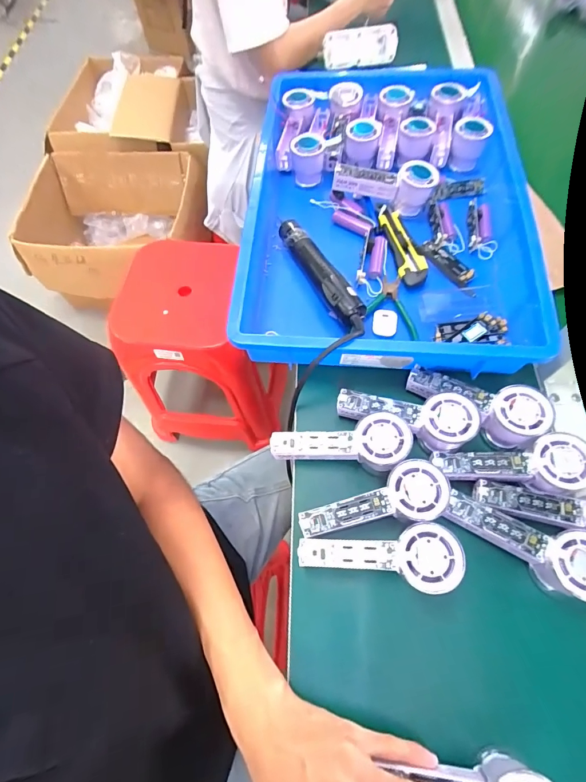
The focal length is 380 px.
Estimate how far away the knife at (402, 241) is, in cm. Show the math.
Edge pixels: (385, 205), (418, 287)
Physical span across the view ≈ 12.8 cm
Span in the image = √((418 - 385)² + (287 - 205)²) = 88 px
Distance = focal length · physical span / span in the image = 380 · 12.8 / 88 = 55.3 cm
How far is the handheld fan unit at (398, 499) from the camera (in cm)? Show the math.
Edge pixels: (298, 514), (450, 494)
Physical span across the view ≈ 15.5 cm
Span in the image = √((450 - 298)² + (514 - 494)²) = 153 px
Distance = focal length · physical span / span in the image = 380 · 15.5 / 153 = 38.5 cm
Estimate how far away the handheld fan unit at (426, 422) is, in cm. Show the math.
Edge pixels: (337, 414), (481, 420)
Physical span across the view ≈ 16.1 cm
Span in the image = √((481 - 337)² + (420 - 414)²) = 144 px
Distance = focal length · physical span / span in the image = 380 · 16.1 / 144 = 42.5 cm
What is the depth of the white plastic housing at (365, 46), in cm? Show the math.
Edge pixels: (322, 53), (398, 42)
Physical span across the view ≈ 15.3 cm
Span in the image = √((398 - 322)² + (53 - 42)²) = 77 px
Distance = focal length · physical span / span in the image = 380 · 15.3 / 77 = 75.5 cm
